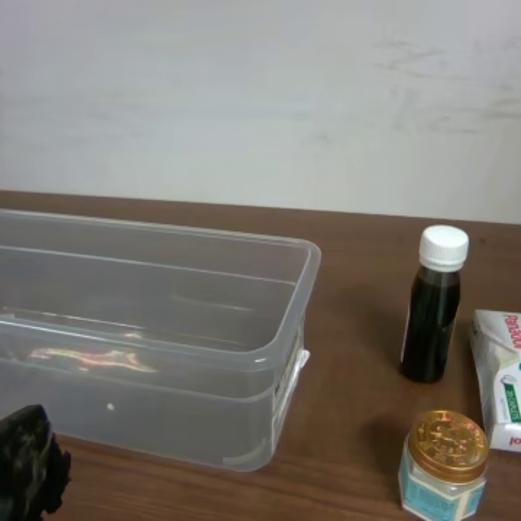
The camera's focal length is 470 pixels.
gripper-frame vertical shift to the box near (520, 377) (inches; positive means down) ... 4.9
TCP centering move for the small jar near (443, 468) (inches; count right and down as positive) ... (3.1, 4.4)
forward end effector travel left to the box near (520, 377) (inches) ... 6.9
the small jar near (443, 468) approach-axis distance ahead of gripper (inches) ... 3.6
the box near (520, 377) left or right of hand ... right
